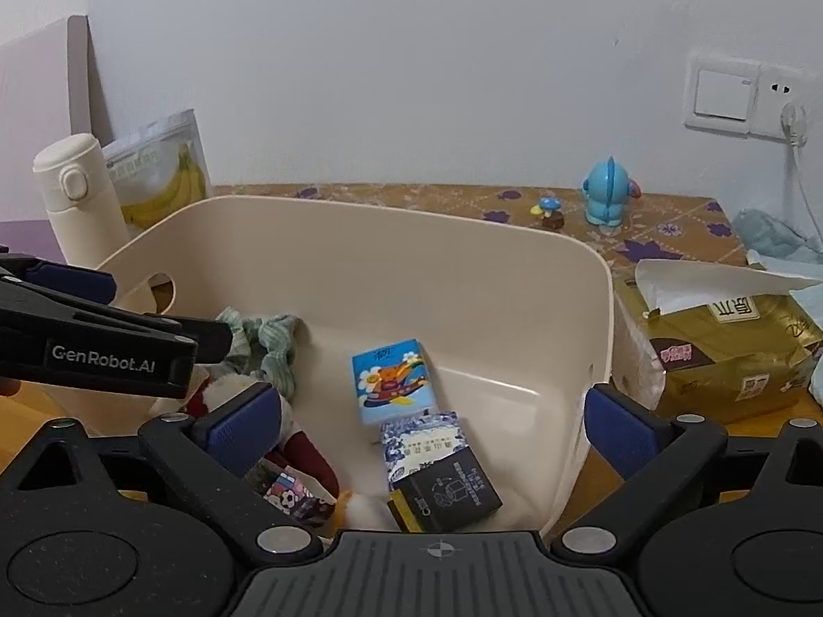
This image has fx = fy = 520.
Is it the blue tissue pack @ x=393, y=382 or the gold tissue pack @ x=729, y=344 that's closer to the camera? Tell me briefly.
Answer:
the gold tissue pack
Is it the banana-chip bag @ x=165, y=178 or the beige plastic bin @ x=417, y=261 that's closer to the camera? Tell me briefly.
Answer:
the beige plastic bin
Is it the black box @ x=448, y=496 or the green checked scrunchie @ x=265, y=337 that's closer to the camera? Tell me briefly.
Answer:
the black box
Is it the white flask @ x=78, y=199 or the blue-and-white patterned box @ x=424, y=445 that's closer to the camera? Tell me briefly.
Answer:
the blue-and-white patterned box
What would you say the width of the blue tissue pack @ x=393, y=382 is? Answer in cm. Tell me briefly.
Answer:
Somewhere near 4.9 cm.
